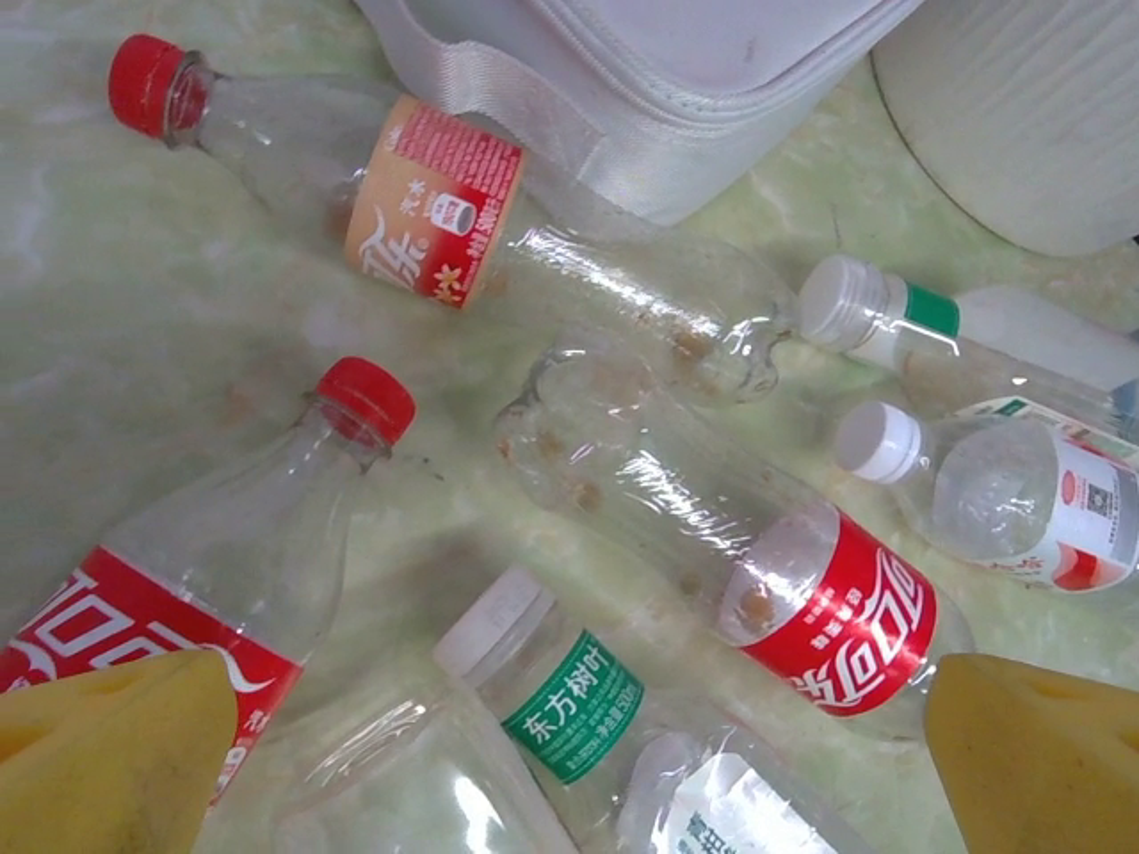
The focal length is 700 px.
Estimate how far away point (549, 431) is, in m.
0.225
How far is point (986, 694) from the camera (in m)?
0.079
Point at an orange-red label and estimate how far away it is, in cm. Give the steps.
Pixel: (440, 182)
Opposite edges: (399, 285), (464, 123)
Span in pixels = sqrt((464 - 399)**2 + (285 - 123)**2) = 175 px
True span ~ 5.8 cm
Distance = focal length * true span / span in pixels = 700 * 5.8 / 175 = 23.2 cm
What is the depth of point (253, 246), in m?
0.255
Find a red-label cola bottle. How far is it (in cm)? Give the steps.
Pixel: (226, 568)
Opposite edges: (154, 505), (330, 620)
Span in pixels = sqrt((330 - 154)**2 + (620 - 505)**2) = 210 px
True span ~ 5.5 cm
Distance = focal length * true span / span in pixels = 700 * 5.5 / 210 = 18.3 cm
